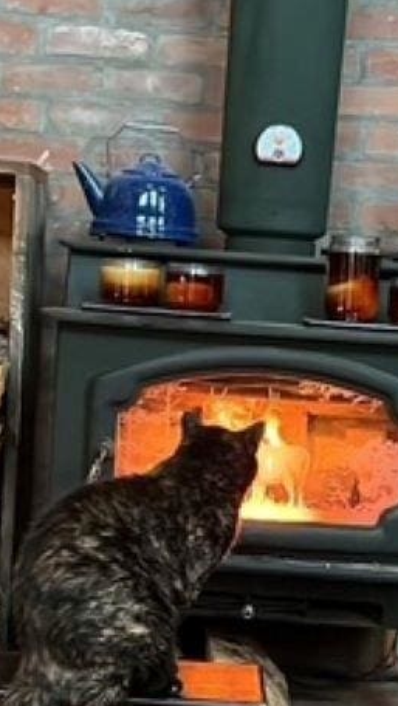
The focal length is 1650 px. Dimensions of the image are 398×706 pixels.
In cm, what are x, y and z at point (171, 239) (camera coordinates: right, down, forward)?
(-5, -22, 327)

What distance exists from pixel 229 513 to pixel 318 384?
1.92ft

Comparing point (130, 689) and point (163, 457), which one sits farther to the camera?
point (163, 457)

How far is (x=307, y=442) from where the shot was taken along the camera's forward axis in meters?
3.12

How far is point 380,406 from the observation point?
3056 mm

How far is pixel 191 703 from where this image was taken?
7.62 feet

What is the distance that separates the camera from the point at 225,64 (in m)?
3.58

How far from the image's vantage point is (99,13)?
11.8 feet

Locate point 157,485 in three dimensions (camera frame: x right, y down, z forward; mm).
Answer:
(-64, 202, 2515)

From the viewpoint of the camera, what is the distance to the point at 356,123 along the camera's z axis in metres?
3.58

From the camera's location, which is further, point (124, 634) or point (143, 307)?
point (143, 307)

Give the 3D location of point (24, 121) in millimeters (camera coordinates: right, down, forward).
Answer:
(-378, -498, 3616)

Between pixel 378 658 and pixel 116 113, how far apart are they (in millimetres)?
1310

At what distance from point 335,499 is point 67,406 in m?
0.53

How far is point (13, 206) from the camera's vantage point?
3530mm

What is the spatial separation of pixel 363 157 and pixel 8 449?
1000 millimetres

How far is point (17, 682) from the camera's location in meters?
2.31

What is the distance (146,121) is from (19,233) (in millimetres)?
462

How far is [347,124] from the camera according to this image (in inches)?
141

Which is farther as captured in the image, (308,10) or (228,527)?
(308,10)

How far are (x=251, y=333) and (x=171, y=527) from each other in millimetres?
644
